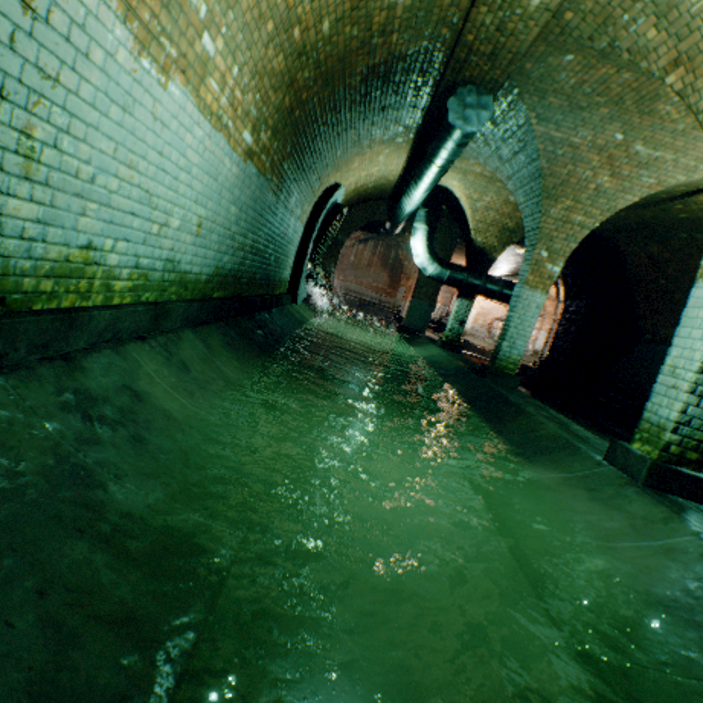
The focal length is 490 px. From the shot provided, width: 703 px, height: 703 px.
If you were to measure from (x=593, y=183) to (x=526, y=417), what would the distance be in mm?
4391

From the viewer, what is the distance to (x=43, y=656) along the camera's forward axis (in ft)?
4.12

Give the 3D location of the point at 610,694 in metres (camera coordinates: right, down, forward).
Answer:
(1.06, 1.42, 2.08)

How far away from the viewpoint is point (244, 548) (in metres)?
2.32

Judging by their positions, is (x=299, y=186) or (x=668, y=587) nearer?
(x=668, y=587)

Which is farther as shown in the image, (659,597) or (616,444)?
(616,444)

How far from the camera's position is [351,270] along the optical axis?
33.8 metres

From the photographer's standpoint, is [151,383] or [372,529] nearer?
[372,529]

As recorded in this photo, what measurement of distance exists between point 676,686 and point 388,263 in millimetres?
32389

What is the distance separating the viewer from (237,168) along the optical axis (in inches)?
203

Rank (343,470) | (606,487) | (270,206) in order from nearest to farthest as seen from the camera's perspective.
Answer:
(343,470), (606,487), (270,206)

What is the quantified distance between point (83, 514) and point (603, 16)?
639 centimetres

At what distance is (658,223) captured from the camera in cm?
1139

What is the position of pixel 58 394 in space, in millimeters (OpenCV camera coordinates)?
(-1477, 215, 2349)

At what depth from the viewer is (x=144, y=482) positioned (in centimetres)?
224

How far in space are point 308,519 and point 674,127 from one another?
7687mm

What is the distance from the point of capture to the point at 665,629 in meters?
2.62

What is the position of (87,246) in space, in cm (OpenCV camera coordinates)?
(-159, -63, 282)

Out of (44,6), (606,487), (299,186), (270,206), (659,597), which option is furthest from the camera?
(299,186)

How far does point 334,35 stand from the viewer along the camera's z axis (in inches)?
221

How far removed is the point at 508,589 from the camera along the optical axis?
9.26 feet

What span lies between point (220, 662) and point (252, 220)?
18.9 feet

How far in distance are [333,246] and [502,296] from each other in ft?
24.0
